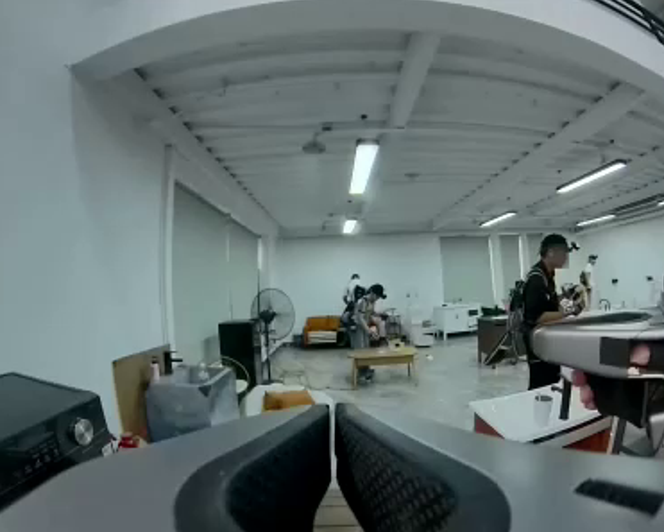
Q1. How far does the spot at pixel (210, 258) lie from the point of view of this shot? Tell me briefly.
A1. The distance from the camera to the spot at pixel (210, 258) is 3.46 m.

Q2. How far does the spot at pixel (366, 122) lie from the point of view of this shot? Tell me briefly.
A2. The distance from the camera to the spot at pixel (366, 122) is 2.48 m.

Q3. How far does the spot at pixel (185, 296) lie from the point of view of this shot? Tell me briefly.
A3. The distance from the camera to the spot at pixel (185, 296) is 2.76 m.

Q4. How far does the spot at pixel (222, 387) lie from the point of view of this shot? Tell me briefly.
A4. The distance from the camera to the spot at pixel (222, 387) is 1.86 m.

